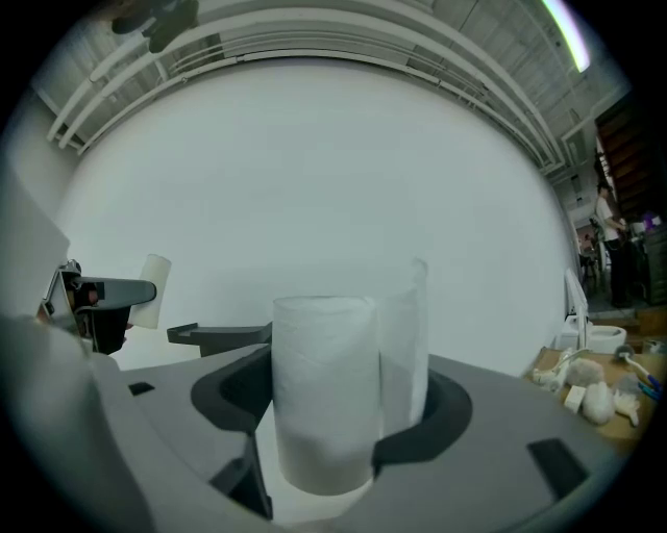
I'd like to know how much farther the spot at (439, 216) is than the spot at (197, 256) from where the camera is.
[A] 5.5 centimetres
[B] 10.0 centimetres
-> [B]
How far does the spot at (397, 249) lie from the point of view of this shot?
[A] 34.2 centimetres
[B] 17.3 centimetres
-> [A]
what depth is the spot at (415, 235) at
[A] 35.6 centimetres
[B] 123.2 centimetres
[C] 81.5 centimetres
[D] 53.9 centimetres
-> [A]
Measure the straight-line distance from the spot at (365, 247) to the spot at (415, 235).
[A] 13.9 centimetres
[B] 29.7 centimetres
[C] 6.5 centimetres
-> [A]
What's the camera depth reading for the spot at (365, 247)?
[A] 15.7 centimetres
[B] 33.2 centimetres
-> [B]
How far is the spot at (294, 184) from where the picture was taken?
[A] 22.3 centimetres
[B] 51.4 centimetres
[C] 77.9 centimetres
[D] 33.9 centimetres
-> [D]
Could you estimate how far the spot at (455, 240) is from the camera?
[A] 37.6 centimetres
[B] 59.4 centimetres
[C] 23.8 centimetres
-> [A]
